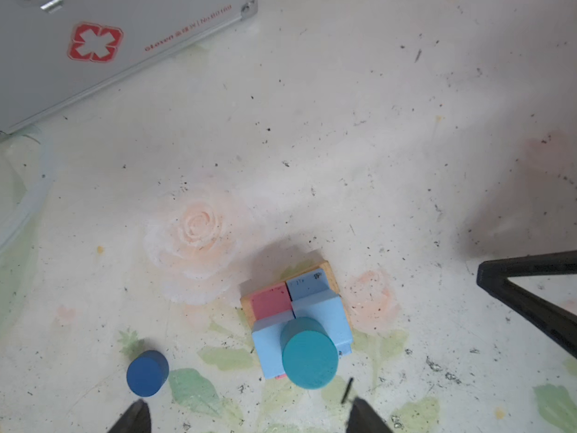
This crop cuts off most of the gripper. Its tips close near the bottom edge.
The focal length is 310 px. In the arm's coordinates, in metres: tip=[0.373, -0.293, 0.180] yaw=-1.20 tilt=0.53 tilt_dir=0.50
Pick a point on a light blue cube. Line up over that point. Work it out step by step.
Light blue cube: pixel (321, 307)
Going straight down, the gripper lands at: (258, 338)
Gap right in the image ~ 0.039 m
Gap up in the image ~ 0.018 m
Image right, in the arm's axes = (cos(yaw), sin(yaw)) = (cos(-1.20), sin(-1.20)) = (0.362, -0.932)
Image up, in the arm's axes = (-sin(yaw), cos(yaw)) = (0.932, 0.362)
Move = gap right * image right + gap up * image up = 0.039 * (0.362, -0.932) + 0.018 * (0.932, 0.362) = (0.031, -0.030) m
Goal = tip + move = (0.373, -0.293) + (0.031, -0.030) = (0.404, -0.323) m
Distance to move = sqrt(0.031**2 + (-0.030)**2) = 0.043 m
Already lined up (within 0.02 m)? 0.043 >= 0.02, so no
